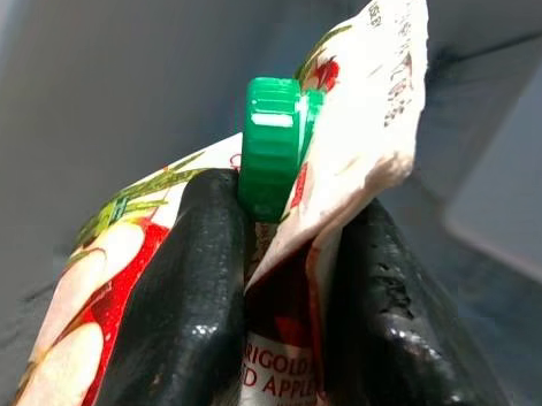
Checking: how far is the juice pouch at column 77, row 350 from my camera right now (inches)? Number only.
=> 3.5
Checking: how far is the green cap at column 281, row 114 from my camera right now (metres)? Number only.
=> 0.078
